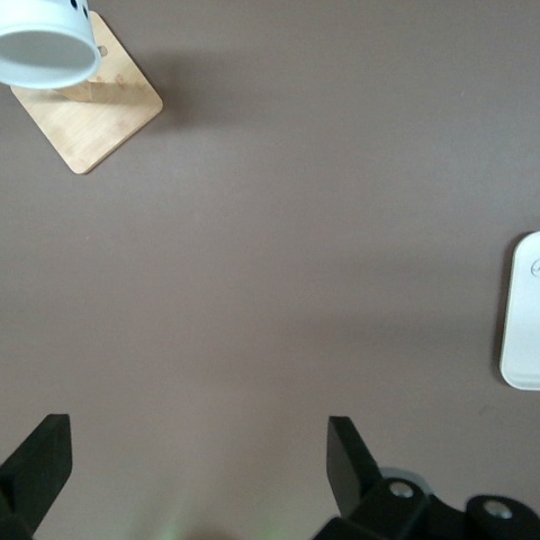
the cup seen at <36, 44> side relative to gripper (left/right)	Left.
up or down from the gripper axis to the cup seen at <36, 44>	Up.
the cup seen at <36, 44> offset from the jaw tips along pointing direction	19.5 cm.
